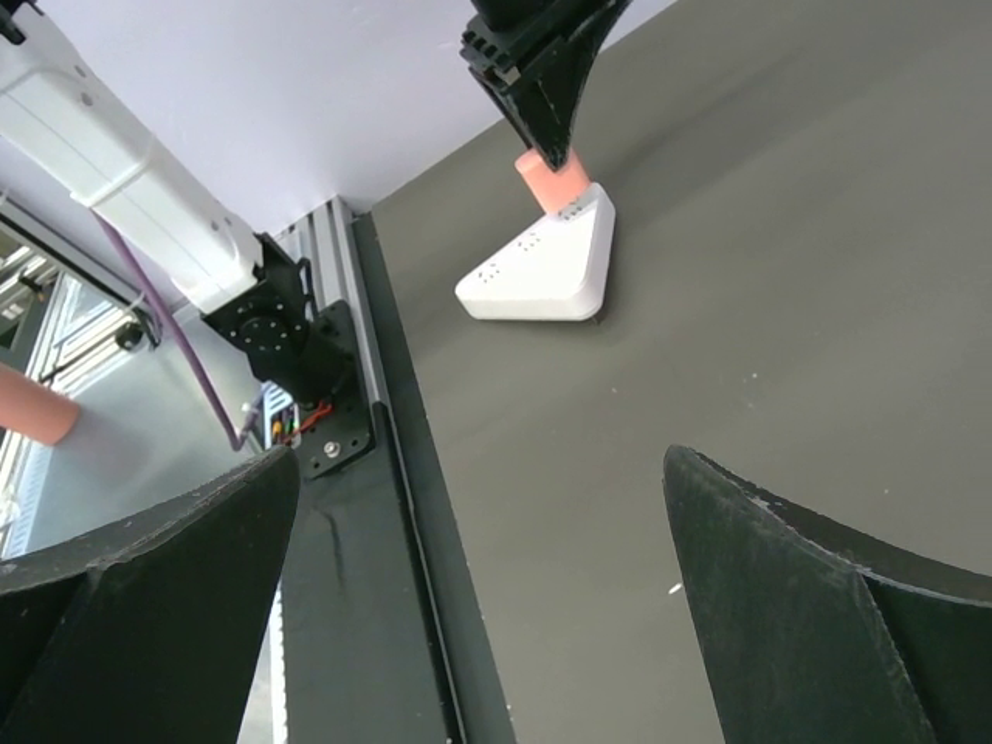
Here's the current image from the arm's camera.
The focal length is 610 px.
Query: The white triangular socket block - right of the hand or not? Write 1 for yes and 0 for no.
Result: 1
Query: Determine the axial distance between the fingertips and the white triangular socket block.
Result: approximately 274 mm
